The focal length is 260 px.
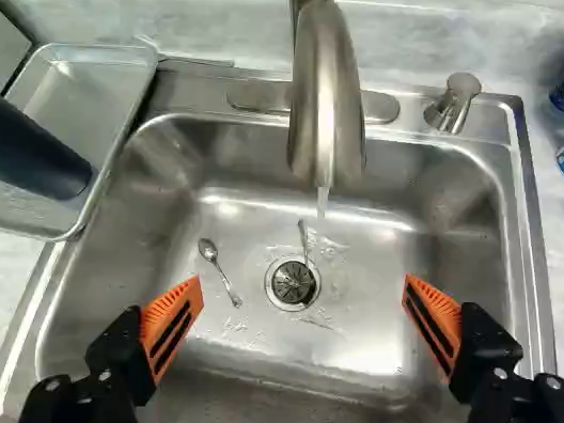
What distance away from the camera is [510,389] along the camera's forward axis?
8.9 centimetres

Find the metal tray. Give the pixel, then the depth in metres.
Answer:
(109, 67), 0.462 metres

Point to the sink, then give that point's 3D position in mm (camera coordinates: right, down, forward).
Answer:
(365,357), at (151, 264, 439)

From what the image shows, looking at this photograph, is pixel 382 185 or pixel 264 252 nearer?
pixel 382 185

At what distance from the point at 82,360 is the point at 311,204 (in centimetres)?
43.9

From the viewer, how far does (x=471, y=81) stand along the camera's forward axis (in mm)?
308

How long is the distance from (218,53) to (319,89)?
0.372 metres

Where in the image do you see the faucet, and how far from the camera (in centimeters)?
(325, 94), 14.8 centimeters

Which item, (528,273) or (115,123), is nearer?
(528,273)

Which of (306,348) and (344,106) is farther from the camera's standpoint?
(306,348)

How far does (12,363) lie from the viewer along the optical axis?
0.997ft

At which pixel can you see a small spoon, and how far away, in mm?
(219, 271), 532 mm

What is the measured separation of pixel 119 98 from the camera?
0.433 meters

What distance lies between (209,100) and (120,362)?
1.283ft

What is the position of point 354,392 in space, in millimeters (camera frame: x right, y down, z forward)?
(123, 311, 414)

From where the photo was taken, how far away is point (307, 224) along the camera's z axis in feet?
1.782

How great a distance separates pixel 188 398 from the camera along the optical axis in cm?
34.8

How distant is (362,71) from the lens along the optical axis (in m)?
0.407

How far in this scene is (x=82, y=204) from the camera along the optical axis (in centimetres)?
36.8

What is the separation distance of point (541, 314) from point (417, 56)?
37.4cm

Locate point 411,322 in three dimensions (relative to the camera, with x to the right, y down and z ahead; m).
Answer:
(0.239, 0.205, 0.446)

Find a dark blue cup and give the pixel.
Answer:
(15, 137)
